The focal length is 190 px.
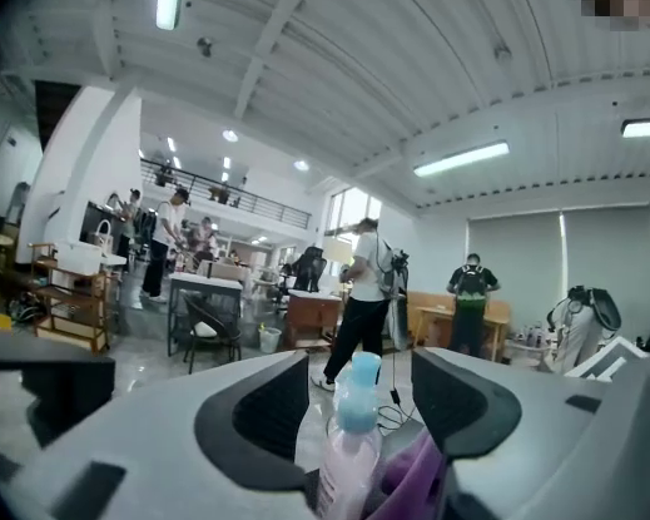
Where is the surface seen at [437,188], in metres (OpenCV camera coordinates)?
(2.044, -1.342, 2.978)

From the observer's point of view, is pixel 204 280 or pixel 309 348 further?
pixel 309 348

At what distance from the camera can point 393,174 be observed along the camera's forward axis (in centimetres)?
293.8

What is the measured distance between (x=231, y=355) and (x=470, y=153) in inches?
130.25

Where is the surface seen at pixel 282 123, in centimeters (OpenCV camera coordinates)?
(-63.8, -183.8, 227.0)

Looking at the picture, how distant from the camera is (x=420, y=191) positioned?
3.250 m

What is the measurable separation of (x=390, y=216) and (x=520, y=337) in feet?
12.972

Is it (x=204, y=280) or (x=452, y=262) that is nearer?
(x=204, y=280)

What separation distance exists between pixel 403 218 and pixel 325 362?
3.733 m

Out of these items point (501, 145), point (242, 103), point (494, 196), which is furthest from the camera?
point (494, 196)

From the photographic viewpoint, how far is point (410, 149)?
80.42 inches

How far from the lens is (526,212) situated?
2045 millimetres

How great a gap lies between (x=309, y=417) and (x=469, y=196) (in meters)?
4.081

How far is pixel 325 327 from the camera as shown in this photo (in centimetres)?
272.1

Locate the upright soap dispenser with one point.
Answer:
(347,469)

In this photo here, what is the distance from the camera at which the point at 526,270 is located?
2.067m

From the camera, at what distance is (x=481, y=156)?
1.449m

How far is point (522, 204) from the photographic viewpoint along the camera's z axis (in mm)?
2090
